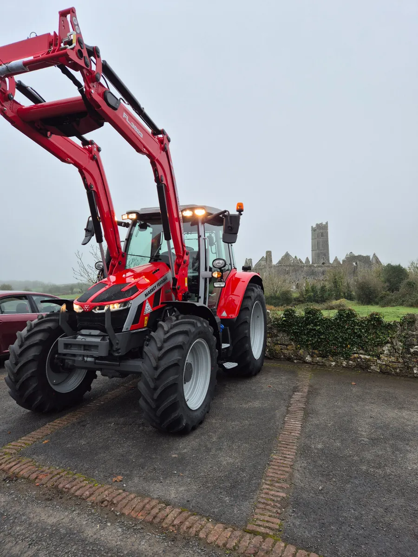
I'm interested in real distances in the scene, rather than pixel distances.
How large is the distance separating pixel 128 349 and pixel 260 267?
83.3ft

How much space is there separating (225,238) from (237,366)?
2083 millimetres

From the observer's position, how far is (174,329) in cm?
359

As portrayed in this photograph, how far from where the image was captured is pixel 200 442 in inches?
139

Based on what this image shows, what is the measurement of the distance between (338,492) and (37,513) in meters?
2.21

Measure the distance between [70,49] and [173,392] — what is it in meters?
3.01

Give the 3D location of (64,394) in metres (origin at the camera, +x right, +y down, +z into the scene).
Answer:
(-1.72, 1.38, 4.28)

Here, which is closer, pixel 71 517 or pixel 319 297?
pixel 71 517

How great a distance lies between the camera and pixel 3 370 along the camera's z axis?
6660mm

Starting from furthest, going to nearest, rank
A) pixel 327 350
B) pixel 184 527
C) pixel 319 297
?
pixel 319 297, pixel 327 350, pixel 184 527

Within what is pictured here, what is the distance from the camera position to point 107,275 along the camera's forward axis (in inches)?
182

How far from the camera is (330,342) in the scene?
643 cm

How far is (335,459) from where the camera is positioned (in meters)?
3.23

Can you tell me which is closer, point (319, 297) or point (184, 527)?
point (184, 527)

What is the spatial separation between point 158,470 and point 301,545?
1300 millimetres

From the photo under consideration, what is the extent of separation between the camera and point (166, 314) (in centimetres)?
412

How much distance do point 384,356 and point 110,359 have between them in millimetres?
4590

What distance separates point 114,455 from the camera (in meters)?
3.32

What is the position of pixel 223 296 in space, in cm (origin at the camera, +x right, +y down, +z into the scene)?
(22, 26, 529)

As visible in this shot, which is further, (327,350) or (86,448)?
(327,350)

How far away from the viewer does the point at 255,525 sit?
2377 mm

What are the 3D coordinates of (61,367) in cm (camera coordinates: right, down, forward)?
(-174, 105, 423)

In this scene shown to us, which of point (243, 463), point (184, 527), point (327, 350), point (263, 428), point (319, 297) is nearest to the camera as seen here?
point (184, 527)
